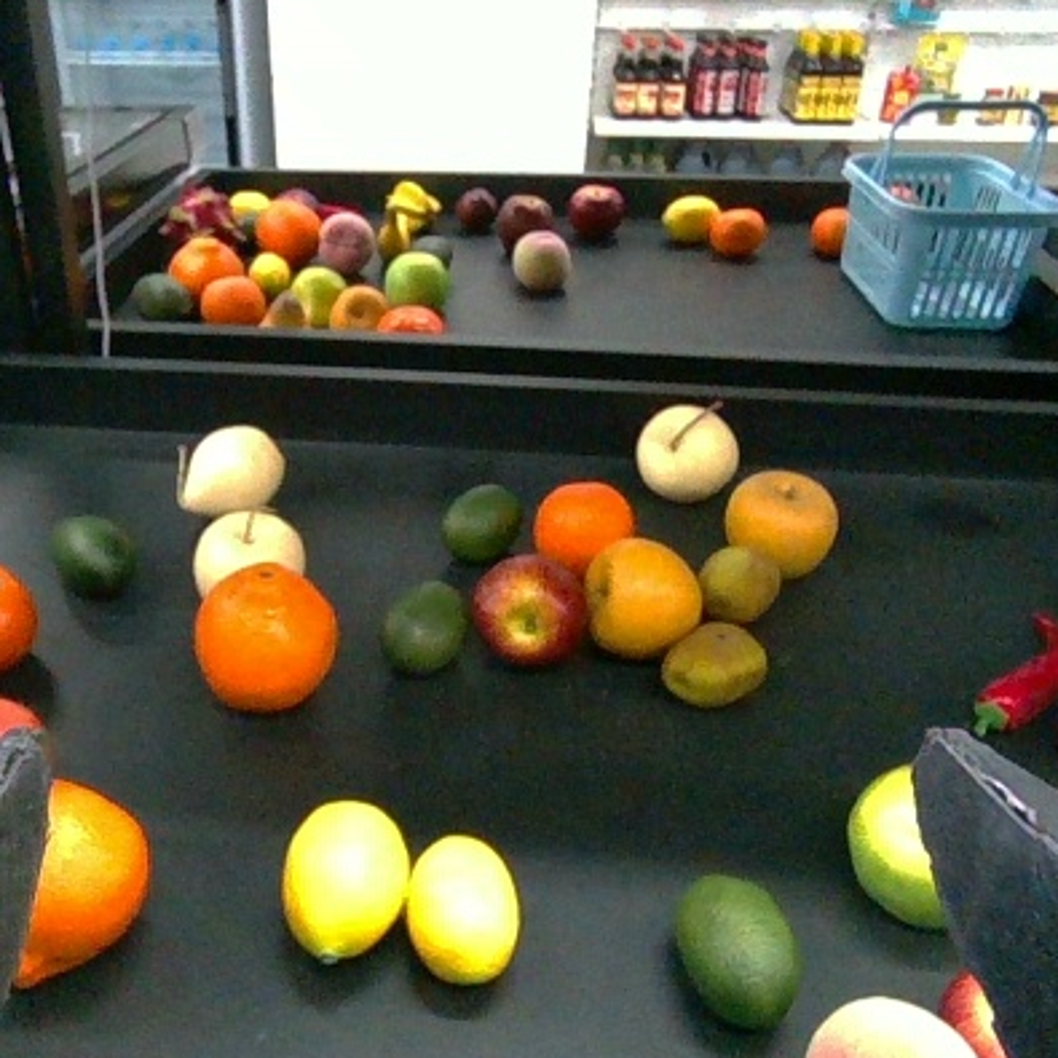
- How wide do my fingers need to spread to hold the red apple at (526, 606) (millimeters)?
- 78 mm
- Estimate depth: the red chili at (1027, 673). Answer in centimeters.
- 70.5 cm
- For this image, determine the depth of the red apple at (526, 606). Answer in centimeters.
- 74.0 cm
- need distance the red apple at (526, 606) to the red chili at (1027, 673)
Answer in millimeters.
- 334 mm
